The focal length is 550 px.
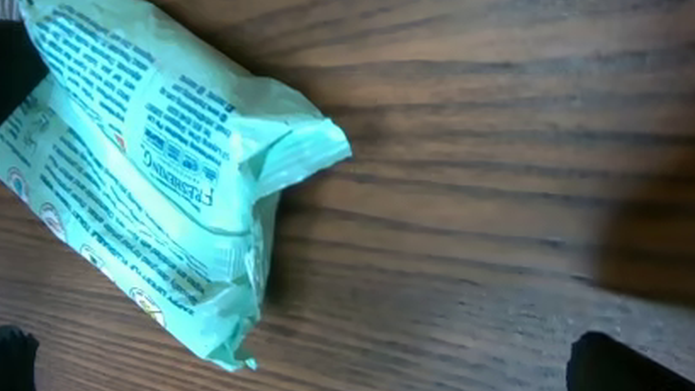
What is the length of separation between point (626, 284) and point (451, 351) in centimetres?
4.2

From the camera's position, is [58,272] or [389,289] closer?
[389,289]

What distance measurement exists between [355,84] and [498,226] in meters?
0.043

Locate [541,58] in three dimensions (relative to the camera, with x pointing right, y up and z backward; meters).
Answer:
(0.036, 0.026, -0.103)

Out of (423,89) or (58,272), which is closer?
(423,89)

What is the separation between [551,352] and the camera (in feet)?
0.400

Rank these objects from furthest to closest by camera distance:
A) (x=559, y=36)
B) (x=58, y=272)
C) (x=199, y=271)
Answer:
(x=58, y=272)
(x=199, y=271)
(x=559, y=36)

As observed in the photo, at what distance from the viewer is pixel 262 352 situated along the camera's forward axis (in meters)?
0.164

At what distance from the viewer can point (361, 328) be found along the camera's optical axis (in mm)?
144

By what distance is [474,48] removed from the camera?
0.353 ft

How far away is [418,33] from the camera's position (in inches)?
4.39

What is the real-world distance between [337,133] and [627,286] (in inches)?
2.49

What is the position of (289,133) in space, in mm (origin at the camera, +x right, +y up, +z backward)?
(-11, 12, -103)

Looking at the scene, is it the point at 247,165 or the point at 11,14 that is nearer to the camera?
the point at 247,165

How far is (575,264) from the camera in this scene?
113mm

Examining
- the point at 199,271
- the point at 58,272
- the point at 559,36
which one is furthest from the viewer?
the point at 58,272

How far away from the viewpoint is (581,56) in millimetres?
100

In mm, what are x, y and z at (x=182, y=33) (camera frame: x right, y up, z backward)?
(-38, 38, -123)

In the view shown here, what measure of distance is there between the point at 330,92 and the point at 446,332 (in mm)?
62

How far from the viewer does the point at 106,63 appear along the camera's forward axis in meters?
0.120

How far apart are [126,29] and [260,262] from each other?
0.203ft

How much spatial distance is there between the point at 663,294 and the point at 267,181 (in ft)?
0.257

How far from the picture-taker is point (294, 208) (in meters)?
0.141
